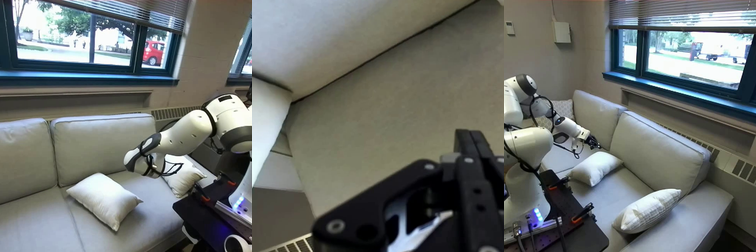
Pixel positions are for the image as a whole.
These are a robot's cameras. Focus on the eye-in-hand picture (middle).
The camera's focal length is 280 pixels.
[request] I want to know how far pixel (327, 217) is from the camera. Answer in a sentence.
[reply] That's 93 mm.
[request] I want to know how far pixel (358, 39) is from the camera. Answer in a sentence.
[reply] That's 560 mm.
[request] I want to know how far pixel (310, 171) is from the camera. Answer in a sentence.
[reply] That's 650 mm.
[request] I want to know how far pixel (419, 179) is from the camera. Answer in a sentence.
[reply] That's 111 mm.
